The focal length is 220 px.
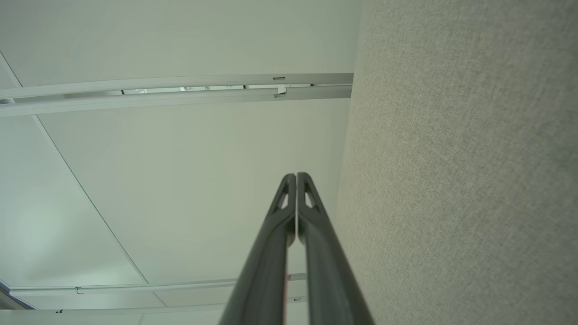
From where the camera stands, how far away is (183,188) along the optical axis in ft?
2.64

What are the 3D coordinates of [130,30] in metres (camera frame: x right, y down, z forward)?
(-0.415, -0.344, 0.569)

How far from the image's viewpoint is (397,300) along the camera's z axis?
241 mm

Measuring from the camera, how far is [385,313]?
0.882 feet

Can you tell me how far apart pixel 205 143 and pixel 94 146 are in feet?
1.14

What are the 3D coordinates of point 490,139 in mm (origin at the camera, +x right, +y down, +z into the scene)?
(123, -13, 132)

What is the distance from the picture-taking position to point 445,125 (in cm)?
16.7

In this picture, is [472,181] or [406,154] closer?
[472,181]

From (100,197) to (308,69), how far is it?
33.45 inches

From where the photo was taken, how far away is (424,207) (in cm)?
19.3

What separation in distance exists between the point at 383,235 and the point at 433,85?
0.18 meters

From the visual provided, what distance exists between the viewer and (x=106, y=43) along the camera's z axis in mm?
581

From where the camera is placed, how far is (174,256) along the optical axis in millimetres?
995

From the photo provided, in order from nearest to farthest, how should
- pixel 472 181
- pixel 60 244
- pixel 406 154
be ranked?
pixel 472 181
pixel 406 154
pixel 60 244

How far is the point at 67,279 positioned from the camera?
1.00 meters

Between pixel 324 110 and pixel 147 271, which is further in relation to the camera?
pixel 147 271

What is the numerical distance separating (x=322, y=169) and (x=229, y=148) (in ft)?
1.12

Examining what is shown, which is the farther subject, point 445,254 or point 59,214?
point 59,214

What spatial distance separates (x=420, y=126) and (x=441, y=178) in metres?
0.05

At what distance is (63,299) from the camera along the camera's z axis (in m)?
1.10

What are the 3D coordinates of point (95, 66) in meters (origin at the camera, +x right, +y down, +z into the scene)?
(-0.537, -0.265, 0.602)

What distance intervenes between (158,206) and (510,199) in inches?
37.62

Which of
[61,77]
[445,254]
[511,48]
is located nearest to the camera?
[511,48]
